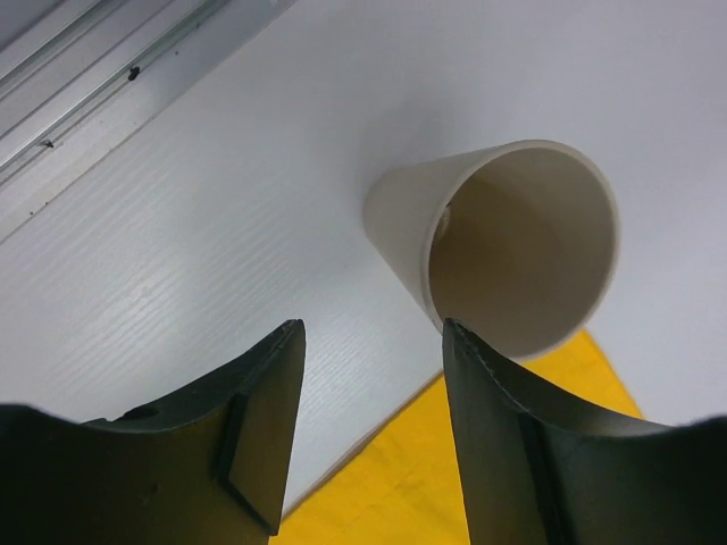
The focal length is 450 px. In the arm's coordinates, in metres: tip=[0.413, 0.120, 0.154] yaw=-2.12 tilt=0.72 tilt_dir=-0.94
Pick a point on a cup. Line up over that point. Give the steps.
Cup: pixel (511, 243)
Spot straight below the gripper: (303, 259)
Gap right in the picture: about 0.094 m
Gap up in the picture: about 0.017 m
Picture right, in the arm's axes = (cos(yaw), sin(yaw)) = (cos(-2.12), sin(-2.12)) = (-0.522, -0.853)
Picture up, in the arm's axes = (-sin(yaw), cos(yaw)) = (0.853, -0.522)
Move = gap right * picture right + gap up * picture up = 0.094 * (-0.522, -0.853) + 0.017 * (0.853, -0.522) = (-0.035, -0.089) m
Target = tip + move = (0.413, 0.120) + (-0.035, -0.089) = (0.378, 0.031) m
Distance to move = sqrt((-0.035)^2 + (-0.089)^2) = 0.096 m
Lined up to begin with (within 0.02 m)? 0.096 >= 0.02, so no
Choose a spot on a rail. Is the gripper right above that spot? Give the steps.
Rail: pixel (69, 101)
Spot straight below the gripper: (303, 259)
Gap right in the picture: about -0.119 m
Gap up in the picture: about 0.090 m
Picture right, in the arm's axes = (cos(yaw), sin(yaw)) = (cos(-2.12), sin(-2.12)) = (-0.522, -0.853)
Picture up, in the arm's axes = (-sin(yaw), cos(yaw)) = (0.853, -0.522)
Move = gap right * picture right + gap up * picture up = -0.119 * (-0.522, -0.853) + 0.090 * (0.853, -0.522) = (0.139, 0.055) m
Target = tip + move = (0.413, 0.120) + (0.139, 0.055) = (0.552, 0.175) m
Distance to move = sqrt(0.139^2 + 0.055^2) = 0.149 m
Lined up (within 0.02 m)? 0.149 >= 0.02, so no
